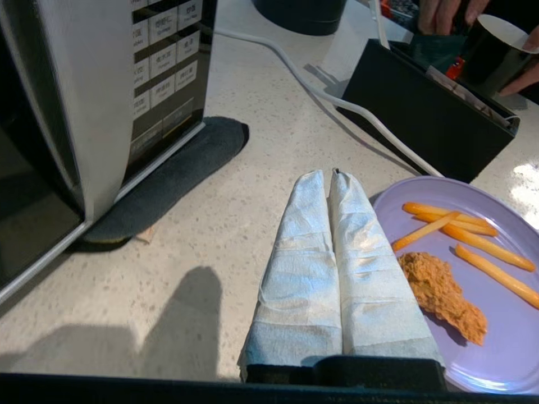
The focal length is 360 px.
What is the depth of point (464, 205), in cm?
36.4
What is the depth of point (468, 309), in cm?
27.3
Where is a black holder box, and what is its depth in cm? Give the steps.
Location: (439, 125)
Edge pixels: (359, 60), (491, 160)
Size in the image = √((491 - 359)² + (160 - 60)²) = 166 px
Real size ≈ 16.6 cm
Depth = focal length · real size / size in the image = 360 · 16.6 / 166 = 36.0 cm
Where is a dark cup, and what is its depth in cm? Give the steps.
Location: (494, 55)
Edge pixels: (465, 41), (520, 73)
Size in the image = √((520 - 465)² + (73 - 41)²) = 64 px
Real size ≈ 7.9 cm
Depth = focal length · real size / size in the image = 360 · 7.9 / 64 = 44.4 cm
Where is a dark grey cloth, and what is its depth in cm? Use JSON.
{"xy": [219, 141], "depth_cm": 30.9}
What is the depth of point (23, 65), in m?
0.125
